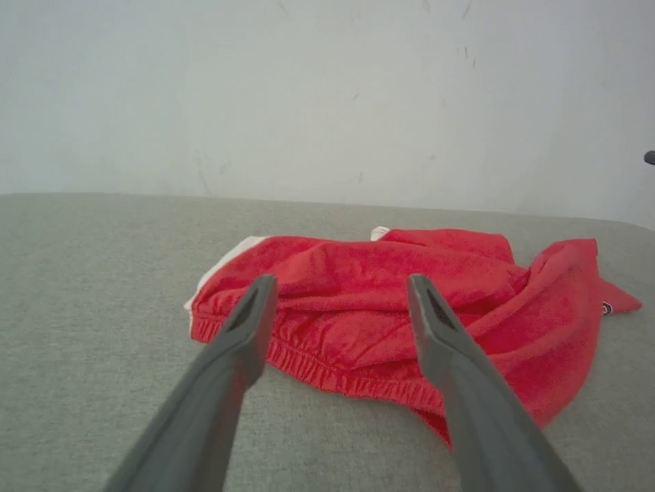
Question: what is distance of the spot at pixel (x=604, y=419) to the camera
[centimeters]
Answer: Roughly 20.1 cm from the viewpoint.

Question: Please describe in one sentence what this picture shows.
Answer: A crumpled red garment or cloth with white edging lies on a grey surface in front of a pale wall, with two dark gripper fingers reaching in from the bottom of the frame.

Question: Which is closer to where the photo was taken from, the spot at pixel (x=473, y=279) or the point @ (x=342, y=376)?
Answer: The point @ (x=342, y=376) is closer to the camera.

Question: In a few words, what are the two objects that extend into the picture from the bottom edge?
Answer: Dark gripper fingers

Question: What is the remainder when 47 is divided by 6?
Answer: The remainder is 5.

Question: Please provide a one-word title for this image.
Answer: Crumpled

